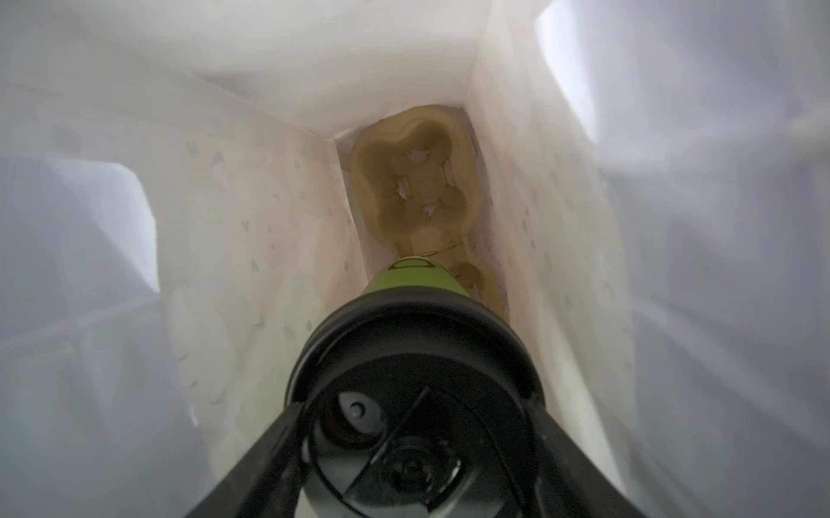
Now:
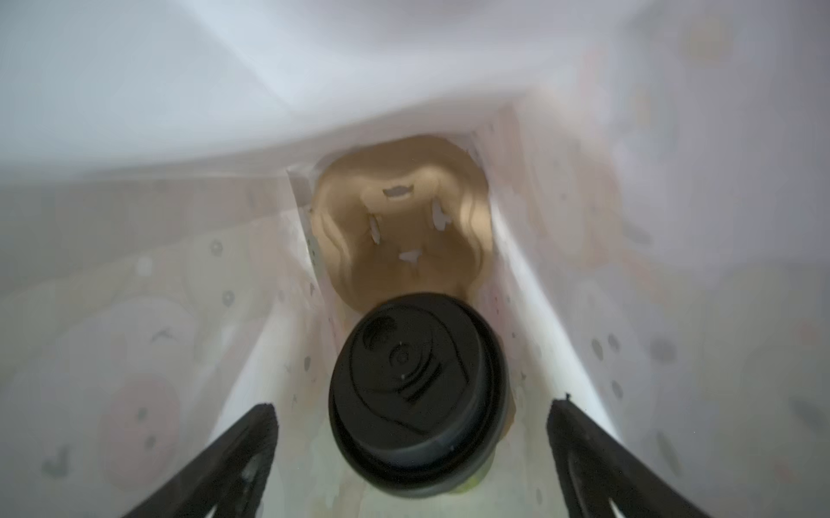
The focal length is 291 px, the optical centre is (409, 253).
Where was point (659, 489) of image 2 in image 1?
on the gripper
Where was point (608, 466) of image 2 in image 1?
on the gripper
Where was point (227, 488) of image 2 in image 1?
on the gripper
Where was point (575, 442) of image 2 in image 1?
on the gripper
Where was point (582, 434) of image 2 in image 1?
on the gripper
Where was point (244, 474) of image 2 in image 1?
on the gripper
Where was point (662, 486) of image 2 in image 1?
on the gripper
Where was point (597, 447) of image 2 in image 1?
on the gripper
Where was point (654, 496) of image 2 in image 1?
on the gripper
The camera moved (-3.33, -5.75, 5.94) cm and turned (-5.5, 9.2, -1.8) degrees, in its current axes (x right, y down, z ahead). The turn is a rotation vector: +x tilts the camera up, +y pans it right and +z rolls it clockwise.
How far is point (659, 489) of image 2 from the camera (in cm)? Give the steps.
Same point in image 1: it moves with the camera, so can't triangulate
Estimated depth ≈ 6.0 cm
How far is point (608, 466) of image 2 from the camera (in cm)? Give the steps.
Same point in image 1: it moves with the camera, so can't triangulate
Estimated depth ≈ 6.8 cm
